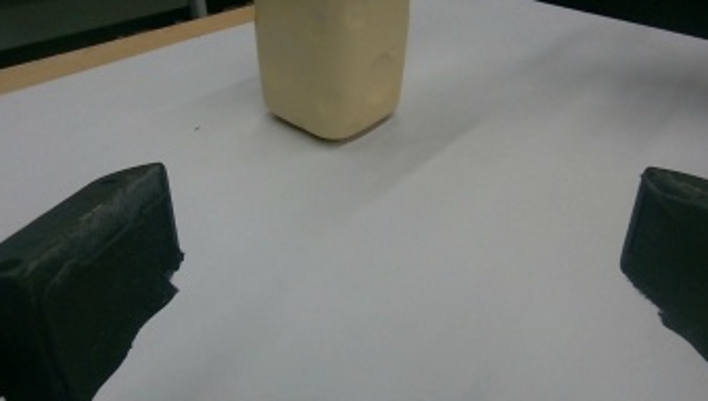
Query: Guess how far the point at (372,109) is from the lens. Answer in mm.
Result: roughly 312 mm
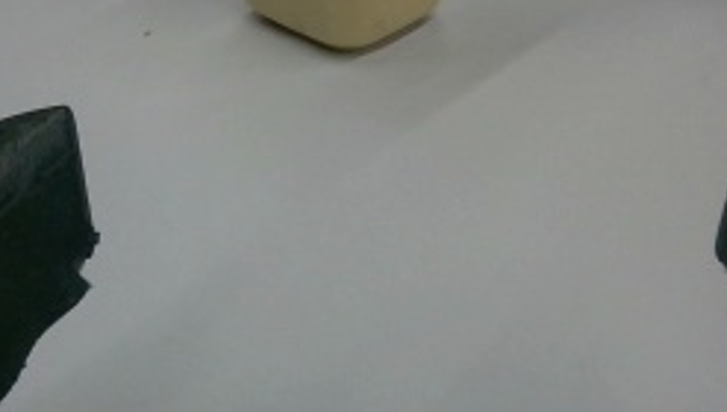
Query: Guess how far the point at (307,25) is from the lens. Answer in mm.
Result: roughly 289 mm
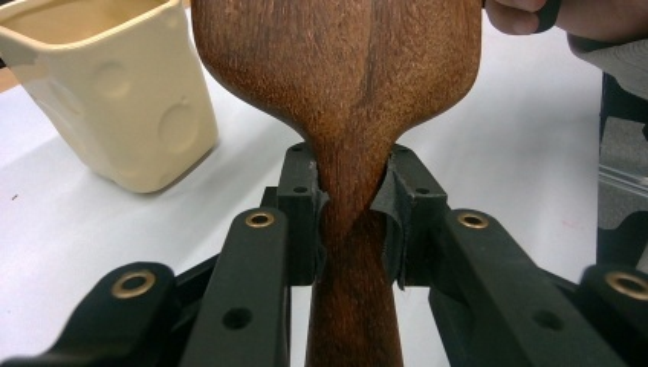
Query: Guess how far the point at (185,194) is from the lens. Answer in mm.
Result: roughly 235 mm
